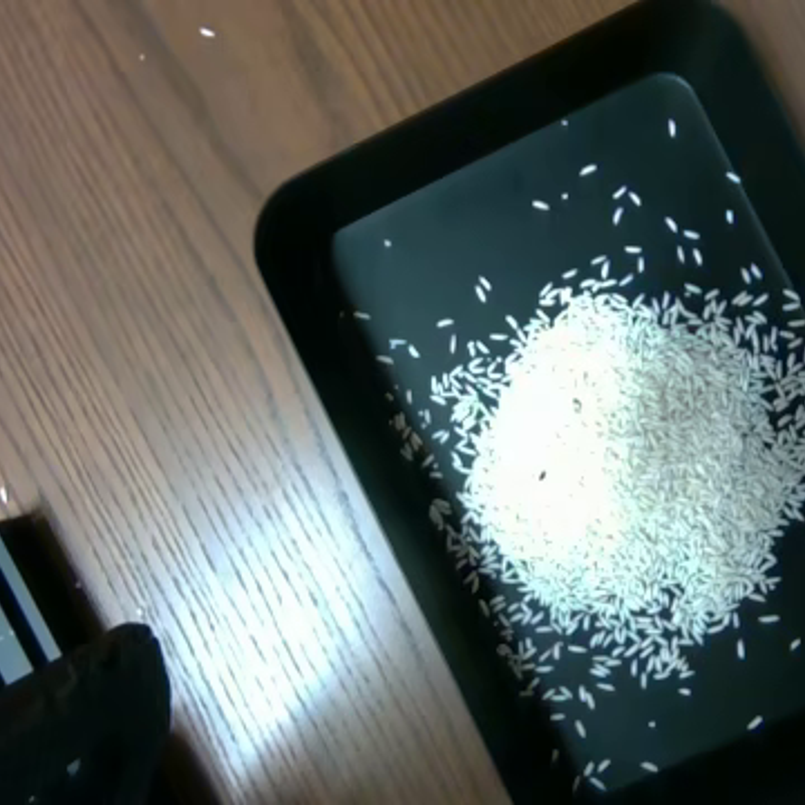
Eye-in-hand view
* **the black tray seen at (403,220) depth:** 0.287 meters
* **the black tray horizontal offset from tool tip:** Left: 0.039 meters
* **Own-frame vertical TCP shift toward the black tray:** Up
